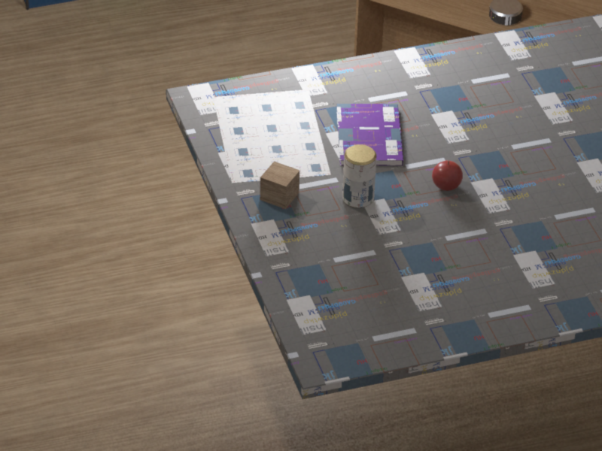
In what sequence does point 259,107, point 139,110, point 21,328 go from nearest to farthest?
point 259,107 < point 21,328 < point 139,110

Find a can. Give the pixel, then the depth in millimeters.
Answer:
[359, 176], 4928 millimeters

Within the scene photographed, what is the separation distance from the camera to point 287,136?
5164 mm

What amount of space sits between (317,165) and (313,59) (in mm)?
1453

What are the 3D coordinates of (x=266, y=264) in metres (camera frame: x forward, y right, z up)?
(4.848, -0.069, -0.078)

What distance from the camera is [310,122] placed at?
520.3cm

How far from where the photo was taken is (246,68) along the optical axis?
6.47 metres

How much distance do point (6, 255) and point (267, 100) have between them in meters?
0.95

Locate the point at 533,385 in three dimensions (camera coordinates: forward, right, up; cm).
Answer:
(556.9, 53.9, -37.2)

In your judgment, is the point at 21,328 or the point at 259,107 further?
the point at 21,328

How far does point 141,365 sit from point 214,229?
0.51 m

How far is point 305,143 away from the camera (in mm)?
5146

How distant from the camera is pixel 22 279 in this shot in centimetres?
580.3

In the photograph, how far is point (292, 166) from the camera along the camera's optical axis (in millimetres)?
5086

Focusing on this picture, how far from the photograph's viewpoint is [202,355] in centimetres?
561.8

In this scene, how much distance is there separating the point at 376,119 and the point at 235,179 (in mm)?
356

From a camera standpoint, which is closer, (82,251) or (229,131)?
(229,131)

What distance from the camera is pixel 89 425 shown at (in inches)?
214.06
